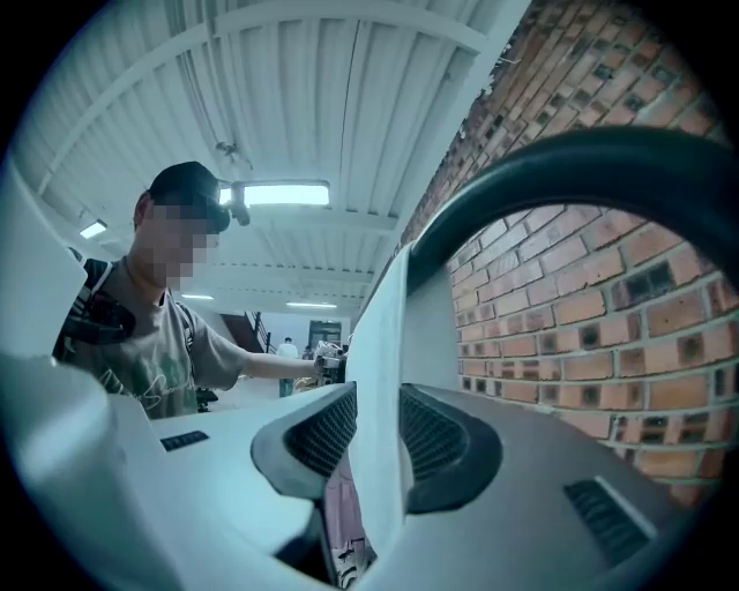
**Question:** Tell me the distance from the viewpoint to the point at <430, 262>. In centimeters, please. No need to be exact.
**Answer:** The estimated depth of the point at <430, 262> from the camera is 11cm.

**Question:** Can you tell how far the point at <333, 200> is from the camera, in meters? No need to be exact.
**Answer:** The z-distance from the camera to the point at <333, 200> is 1.60m.

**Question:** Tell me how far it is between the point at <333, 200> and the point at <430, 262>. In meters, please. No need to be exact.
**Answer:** Going straight from the point at <333, 200> to the point at <430, 262> covers 1.82m.

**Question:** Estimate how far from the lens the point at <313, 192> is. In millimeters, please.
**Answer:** From where the picture was taken, the point at <313, 192> is about 1052mm away.

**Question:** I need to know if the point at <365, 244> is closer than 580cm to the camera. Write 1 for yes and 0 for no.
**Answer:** 1

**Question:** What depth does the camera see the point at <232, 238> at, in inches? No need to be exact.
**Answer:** The distance from the camera to the point at <232, 238> is 81in.

